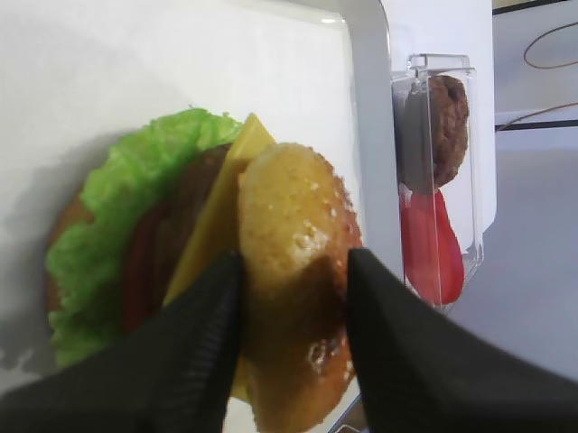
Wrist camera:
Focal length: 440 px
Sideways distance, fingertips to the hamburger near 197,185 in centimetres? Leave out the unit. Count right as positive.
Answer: -2.8
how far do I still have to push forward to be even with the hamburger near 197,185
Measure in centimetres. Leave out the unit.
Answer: 2.1
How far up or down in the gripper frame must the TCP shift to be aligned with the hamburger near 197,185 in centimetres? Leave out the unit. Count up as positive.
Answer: 2.5
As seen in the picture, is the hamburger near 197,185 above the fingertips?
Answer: yes
